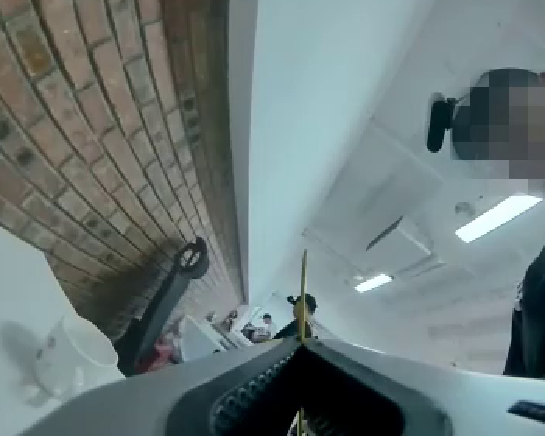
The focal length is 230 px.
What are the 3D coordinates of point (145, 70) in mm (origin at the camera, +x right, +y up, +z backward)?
(-285, 324, -446)

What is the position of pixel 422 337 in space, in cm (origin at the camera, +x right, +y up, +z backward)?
(338.6, -273.9, -436.3)

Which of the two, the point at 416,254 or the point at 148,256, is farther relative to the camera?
the point at 416,254

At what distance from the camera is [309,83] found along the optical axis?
75.9 cm

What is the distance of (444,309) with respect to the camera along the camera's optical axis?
3.46 metres

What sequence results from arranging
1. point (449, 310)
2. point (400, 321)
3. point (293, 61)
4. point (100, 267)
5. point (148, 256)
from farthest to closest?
point (400, 321)
point (449, 310)
point (148, 256)
point (100, 267)
point (293, 61)

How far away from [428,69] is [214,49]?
5.618 feet

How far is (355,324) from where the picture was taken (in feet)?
15.89

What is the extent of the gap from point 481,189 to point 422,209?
707mm

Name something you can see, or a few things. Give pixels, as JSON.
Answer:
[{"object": "cup", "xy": [77, 355]}, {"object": "spoon", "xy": [302, 295]}]

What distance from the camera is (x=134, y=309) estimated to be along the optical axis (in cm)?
108.3

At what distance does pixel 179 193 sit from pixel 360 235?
3.12 meters

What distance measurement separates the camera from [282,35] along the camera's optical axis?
0.49 m

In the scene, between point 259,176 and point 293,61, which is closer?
point 293,61

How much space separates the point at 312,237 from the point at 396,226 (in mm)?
2147

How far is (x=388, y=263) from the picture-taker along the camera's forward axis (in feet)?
9.59

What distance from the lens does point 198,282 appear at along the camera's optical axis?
5.462 ft

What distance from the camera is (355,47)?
81.7cm
